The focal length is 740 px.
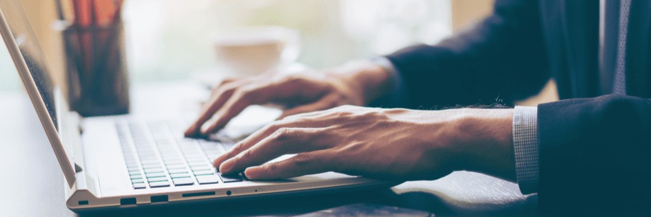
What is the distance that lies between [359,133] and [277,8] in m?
1.91

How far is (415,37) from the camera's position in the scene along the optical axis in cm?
254

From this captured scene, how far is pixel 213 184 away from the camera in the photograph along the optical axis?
64cm

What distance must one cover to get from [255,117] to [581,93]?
47 cm

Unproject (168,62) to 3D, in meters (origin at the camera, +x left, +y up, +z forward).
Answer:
(0.53, 0.16, 2.54)

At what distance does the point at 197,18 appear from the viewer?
2.49 meters

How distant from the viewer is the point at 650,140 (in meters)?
0.59

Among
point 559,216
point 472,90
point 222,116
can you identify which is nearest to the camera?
point 559,216

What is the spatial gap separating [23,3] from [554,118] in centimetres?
136

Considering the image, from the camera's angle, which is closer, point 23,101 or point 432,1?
point 23,101

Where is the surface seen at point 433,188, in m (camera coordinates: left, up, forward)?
(-0.10, -0.07, 0.68)

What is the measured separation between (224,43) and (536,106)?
0.76 m

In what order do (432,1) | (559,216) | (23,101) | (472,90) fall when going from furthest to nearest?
(432,1) > (23,101) > (472,90) > (559,216)

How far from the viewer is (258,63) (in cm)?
130

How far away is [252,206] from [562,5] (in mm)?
647

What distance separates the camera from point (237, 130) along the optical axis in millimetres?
966

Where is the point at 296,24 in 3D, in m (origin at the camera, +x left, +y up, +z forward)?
(0.10, 0.29, 2.56)

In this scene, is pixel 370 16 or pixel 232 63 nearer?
pixel 232 63

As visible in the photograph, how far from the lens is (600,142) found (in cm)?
60

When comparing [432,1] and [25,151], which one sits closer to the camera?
[25,151]

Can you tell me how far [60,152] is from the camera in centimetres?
61

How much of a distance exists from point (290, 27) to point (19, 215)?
1963 millimetres

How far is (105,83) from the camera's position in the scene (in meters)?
1.23
